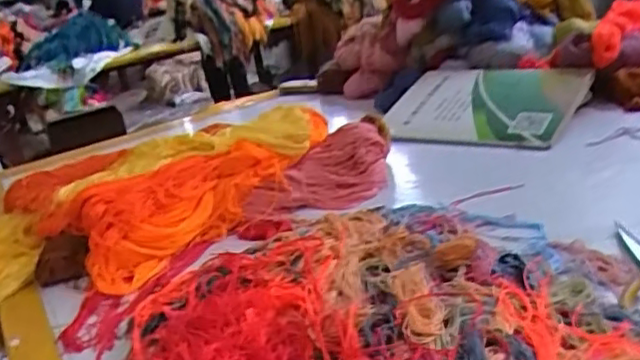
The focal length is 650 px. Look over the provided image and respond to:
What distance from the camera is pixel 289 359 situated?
0.511m

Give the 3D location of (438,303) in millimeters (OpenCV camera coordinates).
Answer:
(96, 100, 530)

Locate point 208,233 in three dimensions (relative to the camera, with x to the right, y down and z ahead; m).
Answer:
(-0.142, 0.068, 0.835)

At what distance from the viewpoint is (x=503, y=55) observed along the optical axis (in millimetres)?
1216

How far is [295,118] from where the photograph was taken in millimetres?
930

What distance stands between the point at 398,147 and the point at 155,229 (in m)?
0.462

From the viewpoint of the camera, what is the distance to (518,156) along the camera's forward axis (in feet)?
3.117

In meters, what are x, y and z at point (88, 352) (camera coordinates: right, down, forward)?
(-0.224, 0.167, 0.633)

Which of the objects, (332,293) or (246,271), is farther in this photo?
(246,271)

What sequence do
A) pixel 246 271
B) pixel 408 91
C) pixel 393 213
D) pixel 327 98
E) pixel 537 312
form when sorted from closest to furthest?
1. pixel 537 312
2. pixel 246 271
3. pixel 393 213
4. pixel 408 91
5. pixel 327 98

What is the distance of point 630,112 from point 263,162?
0.610 meters

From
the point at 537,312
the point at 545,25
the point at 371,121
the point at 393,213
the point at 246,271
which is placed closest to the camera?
the point at 537,312

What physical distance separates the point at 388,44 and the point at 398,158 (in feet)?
1.186

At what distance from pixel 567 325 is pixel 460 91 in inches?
27.15

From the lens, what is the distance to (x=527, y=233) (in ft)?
2.317

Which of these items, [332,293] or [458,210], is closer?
[332,293]

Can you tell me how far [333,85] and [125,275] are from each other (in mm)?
853

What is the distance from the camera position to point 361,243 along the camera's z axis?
0.638m

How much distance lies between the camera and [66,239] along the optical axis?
32.58 inches

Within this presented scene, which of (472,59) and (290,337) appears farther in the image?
(472,59)

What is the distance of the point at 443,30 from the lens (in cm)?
130.2

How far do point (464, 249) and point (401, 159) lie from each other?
1.550 feet

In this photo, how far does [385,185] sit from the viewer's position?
35.78 inches
